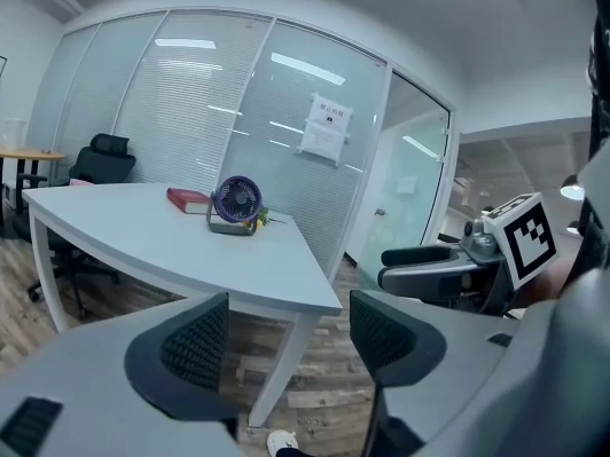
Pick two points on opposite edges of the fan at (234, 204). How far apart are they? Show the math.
Physical size ≈ 16.7 cm
Opposite edges: (210, 202), (260, 207)
Size in the image = √((260 - 210)² + (207 - 202)²) = 50 px
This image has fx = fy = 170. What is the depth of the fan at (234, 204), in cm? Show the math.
Distance from the camera = focal length · physical size / size in the image = 170 · 16.7 / 50 = 56.8 cm
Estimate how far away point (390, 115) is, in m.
1.947
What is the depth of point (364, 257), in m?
2.481
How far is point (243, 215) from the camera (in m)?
0.567
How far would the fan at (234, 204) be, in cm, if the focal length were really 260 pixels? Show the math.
Distance from the camera = focal length · physical size / size in the image = 260 · 16.7 / 50 = 86.8 cm
